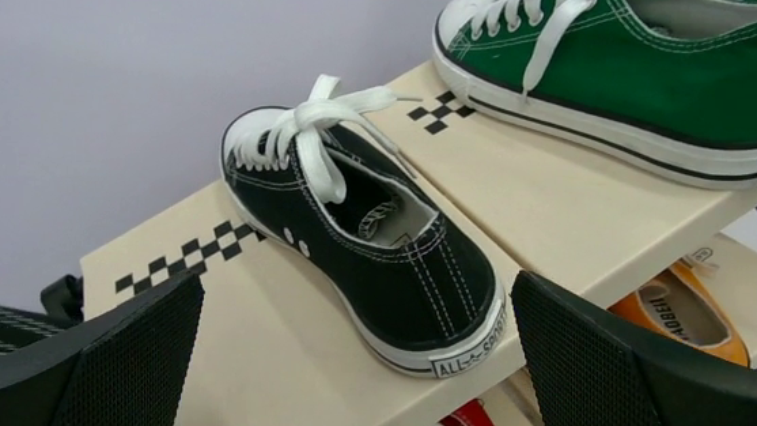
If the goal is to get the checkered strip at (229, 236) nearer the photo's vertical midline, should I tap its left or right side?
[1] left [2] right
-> [1] left
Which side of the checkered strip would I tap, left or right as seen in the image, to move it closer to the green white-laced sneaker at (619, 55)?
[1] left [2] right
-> [1] left
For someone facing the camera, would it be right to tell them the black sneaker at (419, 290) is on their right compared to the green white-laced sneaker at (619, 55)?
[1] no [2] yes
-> [2] yes
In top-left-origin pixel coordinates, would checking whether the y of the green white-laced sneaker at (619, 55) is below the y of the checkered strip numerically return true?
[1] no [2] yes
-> [2] yes
